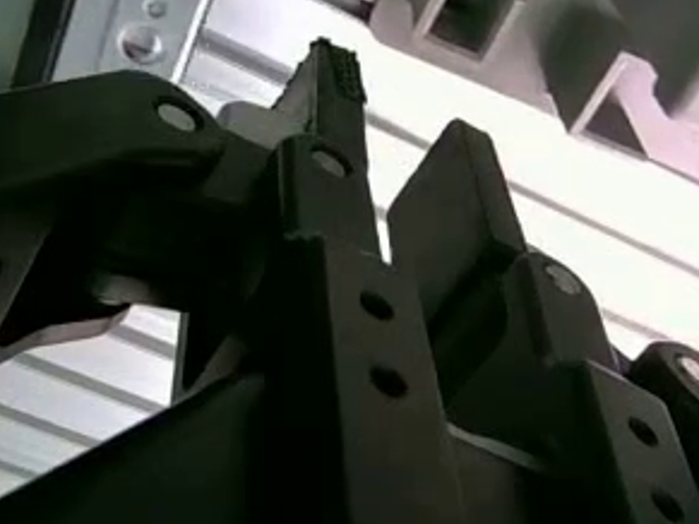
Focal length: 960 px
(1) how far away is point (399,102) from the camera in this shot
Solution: 15.4 inches
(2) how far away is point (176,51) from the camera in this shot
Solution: 7.9 inches
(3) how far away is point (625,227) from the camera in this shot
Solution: 16.8 inches
